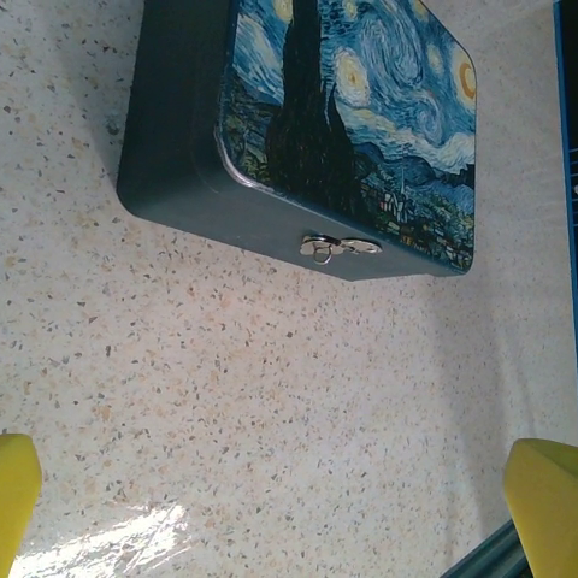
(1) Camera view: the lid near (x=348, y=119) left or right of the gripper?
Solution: right
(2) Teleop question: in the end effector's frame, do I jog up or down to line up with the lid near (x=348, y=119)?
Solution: up
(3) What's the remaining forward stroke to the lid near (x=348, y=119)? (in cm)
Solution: 12.6
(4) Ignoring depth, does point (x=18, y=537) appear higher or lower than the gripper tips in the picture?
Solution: lower
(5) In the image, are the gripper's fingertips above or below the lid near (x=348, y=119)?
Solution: below
